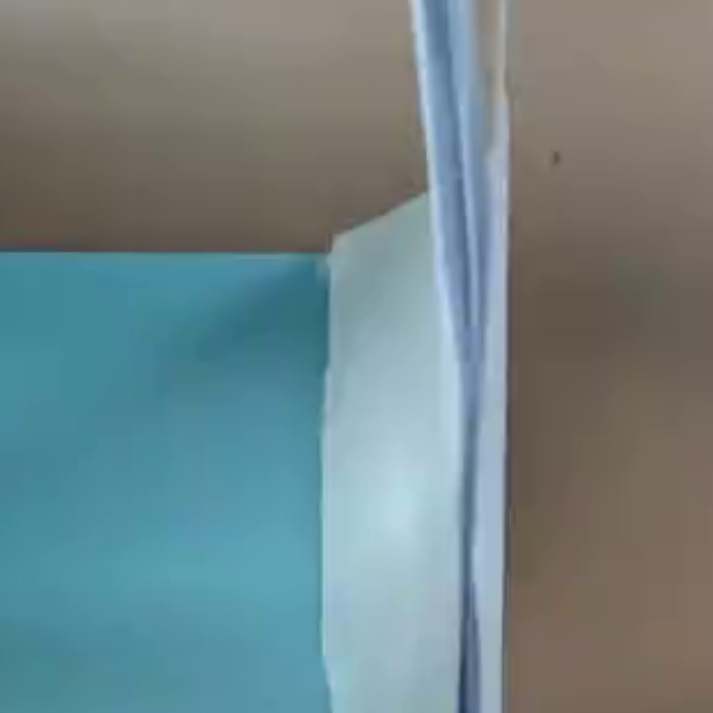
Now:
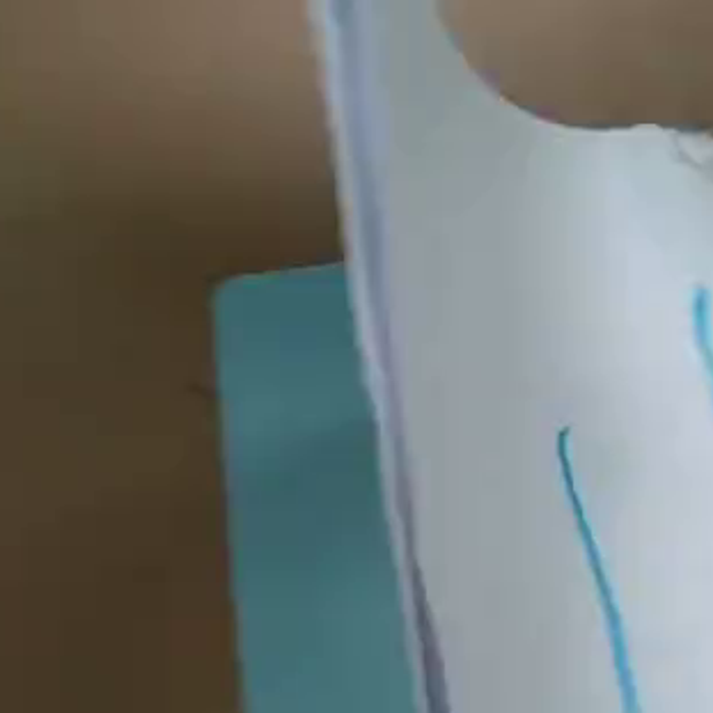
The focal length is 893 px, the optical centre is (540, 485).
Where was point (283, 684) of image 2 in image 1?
out of view
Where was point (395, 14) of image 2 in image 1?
out of view
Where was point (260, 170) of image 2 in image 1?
out of view
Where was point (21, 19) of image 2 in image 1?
out of view
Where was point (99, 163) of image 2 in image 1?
out of view
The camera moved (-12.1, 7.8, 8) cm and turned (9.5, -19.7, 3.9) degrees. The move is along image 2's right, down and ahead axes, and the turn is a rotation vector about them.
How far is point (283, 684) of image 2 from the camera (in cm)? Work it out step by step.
In image 1: out of view, so can't triangulate
Depth ≈ 32.8 cm
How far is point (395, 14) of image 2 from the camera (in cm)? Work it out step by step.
In image 1: out of view, so can't triangulate
Depth ≈ 30.8 cm
